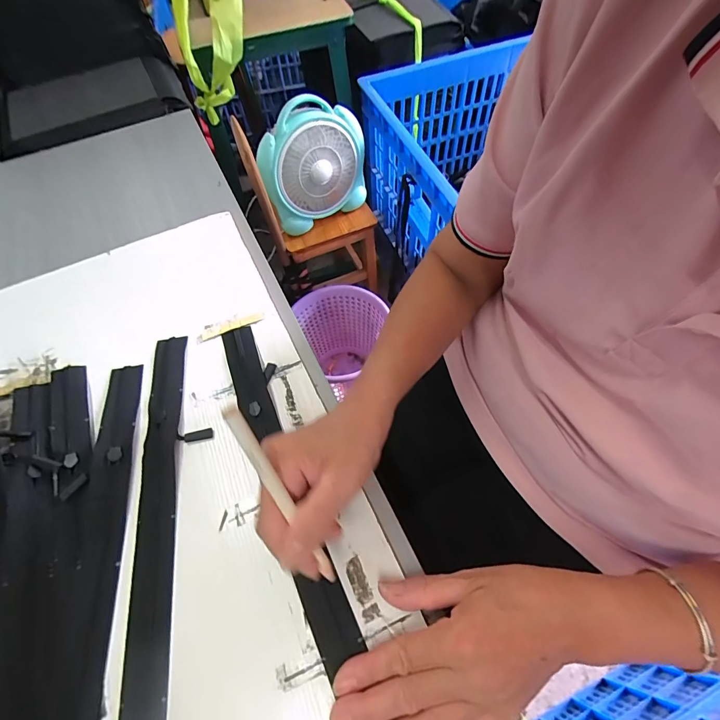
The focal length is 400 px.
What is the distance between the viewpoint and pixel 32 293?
46.4cm

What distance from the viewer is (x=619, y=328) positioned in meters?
0.243

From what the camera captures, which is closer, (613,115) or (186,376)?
(613,115)

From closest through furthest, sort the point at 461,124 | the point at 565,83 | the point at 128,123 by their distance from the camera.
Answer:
1. the point at 565,83
2. the point at 128,123
3. the point at 461,124

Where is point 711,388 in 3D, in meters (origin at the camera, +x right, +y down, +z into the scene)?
(0.191, 0.015, 0.215)

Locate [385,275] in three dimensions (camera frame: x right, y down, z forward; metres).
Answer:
(0.083, -0.278, 1.302)

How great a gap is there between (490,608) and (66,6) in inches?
35.10

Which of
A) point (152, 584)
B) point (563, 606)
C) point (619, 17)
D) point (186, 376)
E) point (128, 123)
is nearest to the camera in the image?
point (619, 17)

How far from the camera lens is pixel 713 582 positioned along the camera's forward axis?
285mm

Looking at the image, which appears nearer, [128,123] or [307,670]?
[307,670]

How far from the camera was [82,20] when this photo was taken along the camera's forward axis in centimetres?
59.9

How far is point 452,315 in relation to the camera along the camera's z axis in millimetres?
380

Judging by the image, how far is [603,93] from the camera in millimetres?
201

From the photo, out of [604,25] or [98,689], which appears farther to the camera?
[98,689]

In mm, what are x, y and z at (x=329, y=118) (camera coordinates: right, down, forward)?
(-61, -476, 780)

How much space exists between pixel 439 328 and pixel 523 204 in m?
0.136

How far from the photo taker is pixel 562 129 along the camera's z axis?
0.221 meters

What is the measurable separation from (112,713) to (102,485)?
0.154 m

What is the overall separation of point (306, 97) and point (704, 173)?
74.7 cm

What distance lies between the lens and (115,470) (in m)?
0.334

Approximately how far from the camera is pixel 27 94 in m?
0.642

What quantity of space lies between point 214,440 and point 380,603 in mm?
189

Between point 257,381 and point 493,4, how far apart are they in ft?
4.689
